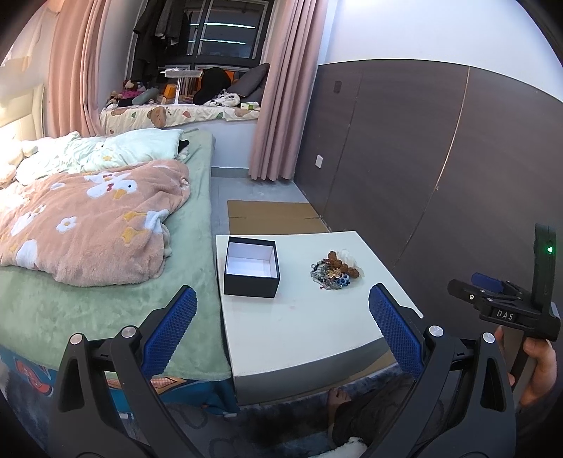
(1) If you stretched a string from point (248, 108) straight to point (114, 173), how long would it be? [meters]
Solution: ~1.371 metres
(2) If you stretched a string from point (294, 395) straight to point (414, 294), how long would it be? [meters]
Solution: ~0.657 metres
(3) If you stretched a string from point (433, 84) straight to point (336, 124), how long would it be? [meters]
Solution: ~0.830 metres
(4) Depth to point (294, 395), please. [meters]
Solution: ~0.584 metres
